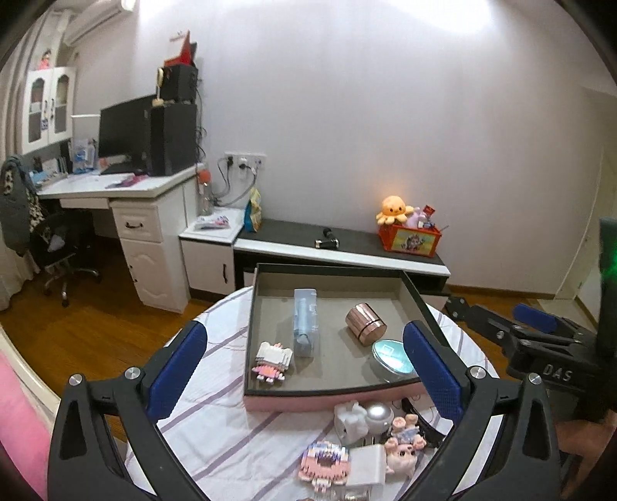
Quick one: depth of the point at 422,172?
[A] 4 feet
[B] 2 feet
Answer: A
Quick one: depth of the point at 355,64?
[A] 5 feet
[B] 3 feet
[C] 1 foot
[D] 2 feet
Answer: B
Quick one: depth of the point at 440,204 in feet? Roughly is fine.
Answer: 4 feet
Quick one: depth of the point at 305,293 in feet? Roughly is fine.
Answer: 1 foot
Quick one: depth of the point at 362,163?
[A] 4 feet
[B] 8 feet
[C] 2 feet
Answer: A
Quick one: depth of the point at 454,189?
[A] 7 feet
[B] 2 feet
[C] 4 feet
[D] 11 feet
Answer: C
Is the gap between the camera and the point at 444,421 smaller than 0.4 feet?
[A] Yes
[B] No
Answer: B
